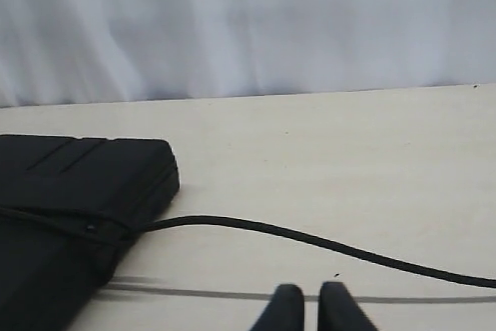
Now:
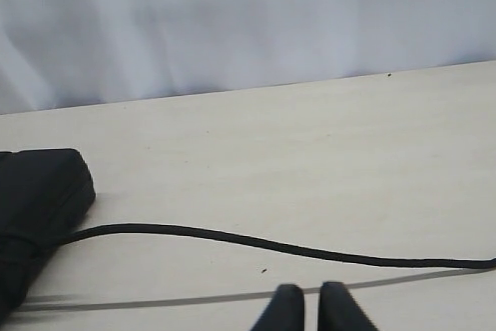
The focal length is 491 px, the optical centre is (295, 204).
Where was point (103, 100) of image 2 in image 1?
[190, 95]
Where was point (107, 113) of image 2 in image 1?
[192, 108]
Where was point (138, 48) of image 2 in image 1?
[227, 47]
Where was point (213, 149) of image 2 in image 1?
[291, 150]
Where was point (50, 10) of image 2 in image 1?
[150, 7]
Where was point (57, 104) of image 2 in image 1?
[148, 96]
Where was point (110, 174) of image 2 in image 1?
[193, 167]
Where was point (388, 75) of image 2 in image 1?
[475, 86]
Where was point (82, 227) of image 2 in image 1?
[166, 215]
